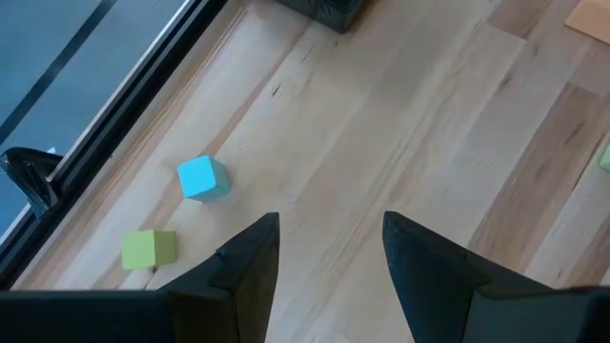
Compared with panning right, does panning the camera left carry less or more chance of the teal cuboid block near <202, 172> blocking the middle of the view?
more

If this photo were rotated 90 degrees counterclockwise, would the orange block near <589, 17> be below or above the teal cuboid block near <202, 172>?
above

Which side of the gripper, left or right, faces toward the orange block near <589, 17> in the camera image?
right

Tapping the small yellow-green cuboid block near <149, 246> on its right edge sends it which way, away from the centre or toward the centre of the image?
away from the centre

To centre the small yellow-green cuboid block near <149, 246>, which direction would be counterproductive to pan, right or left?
right

